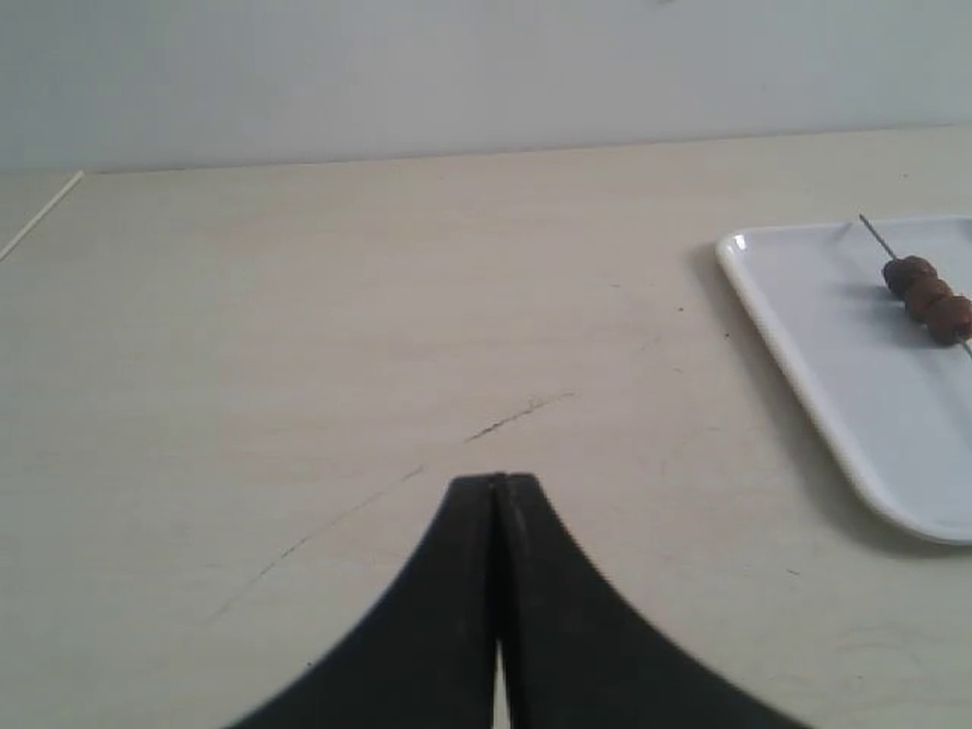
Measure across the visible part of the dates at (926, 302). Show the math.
Real size ~ 2.6 cm
Edge pixels: (912, 318), (945, 283)
Apparent size = sqrt((945 - 912)**2 + (318 - 283)**2) = 48 px
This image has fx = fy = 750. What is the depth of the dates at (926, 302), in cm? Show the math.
Distance from the camera = focal length * real size / apparent size = 750 * 2.6 / 48 = 40.6 cm
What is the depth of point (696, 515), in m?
0.331
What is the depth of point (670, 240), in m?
0.528
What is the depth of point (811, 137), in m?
0.663
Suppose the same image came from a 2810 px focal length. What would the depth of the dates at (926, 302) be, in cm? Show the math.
Distance from the camera = focal length * real size / apparent size = 2810 * 2.6 / 48 = 152.2 cm
